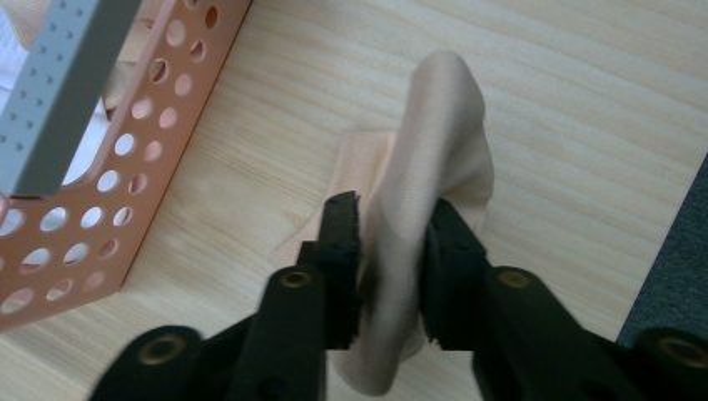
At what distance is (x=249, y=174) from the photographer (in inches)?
6.58

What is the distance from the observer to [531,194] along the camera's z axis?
0.495 feet

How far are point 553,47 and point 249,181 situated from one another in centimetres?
14.4

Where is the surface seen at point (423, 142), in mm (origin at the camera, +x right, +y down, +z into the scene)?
(17, -14, 87)

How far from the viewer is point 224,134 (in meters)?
0.17

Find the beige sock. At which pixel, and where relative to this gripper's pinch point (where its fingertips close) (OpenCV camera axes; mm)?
(434, 176), offset (11, -12, -25)

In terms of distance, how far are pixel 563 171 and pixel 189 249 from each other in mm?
169

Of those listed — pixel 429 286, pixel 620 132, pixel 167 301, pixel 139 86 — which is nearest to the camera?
pixel 429 286

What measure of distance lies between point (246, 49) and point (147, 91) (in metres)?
0.06

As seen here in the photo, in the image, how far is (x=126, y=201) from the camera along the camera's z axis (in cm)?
14.7

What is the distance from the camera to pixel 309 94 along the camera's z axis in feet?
0.54

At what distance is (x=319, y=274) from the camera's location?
73 millimetres

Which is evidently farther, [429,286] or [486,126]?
[486,126]

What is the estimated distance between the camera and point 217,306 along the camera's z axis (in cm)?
16.8

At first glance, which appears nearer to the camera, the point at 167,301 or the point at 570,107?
the point at 570,107

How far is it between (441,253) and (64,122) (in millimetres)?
98

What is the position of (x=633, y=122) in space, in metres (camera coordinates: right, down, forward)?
(0.114, -0.031, 0.146)

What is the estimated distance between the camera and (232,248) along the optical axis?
0.549 ft
